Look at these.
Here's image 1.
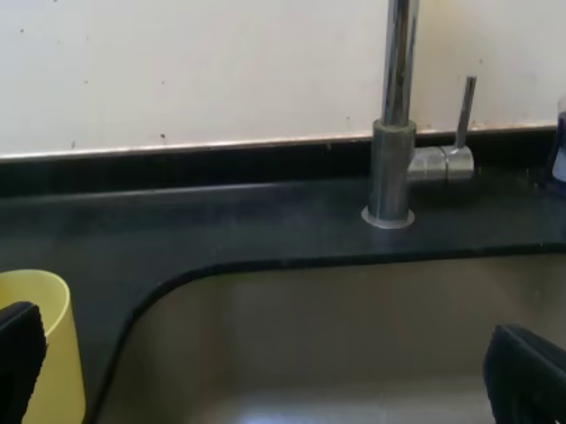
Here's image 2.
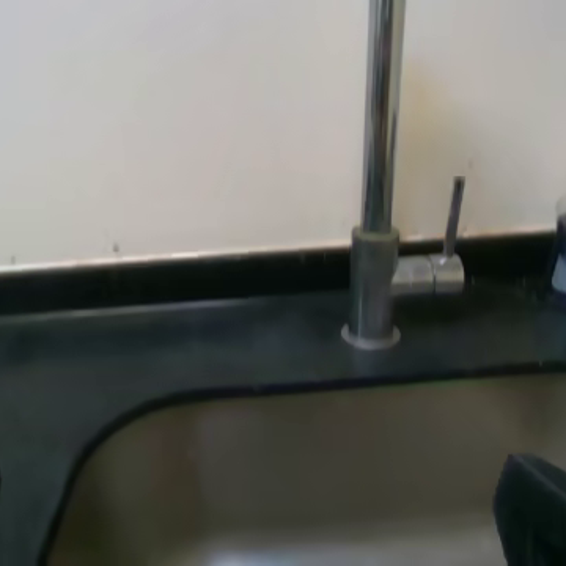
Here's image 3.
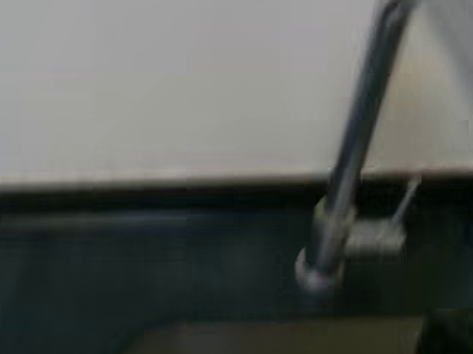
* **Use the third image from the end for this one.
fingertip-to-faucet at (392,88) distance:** 32.0 cm.
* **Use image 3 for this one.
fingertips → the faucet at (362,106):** 30.6 cm.
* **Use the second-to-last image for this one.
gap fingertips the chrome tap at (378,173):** 31.6 cm.
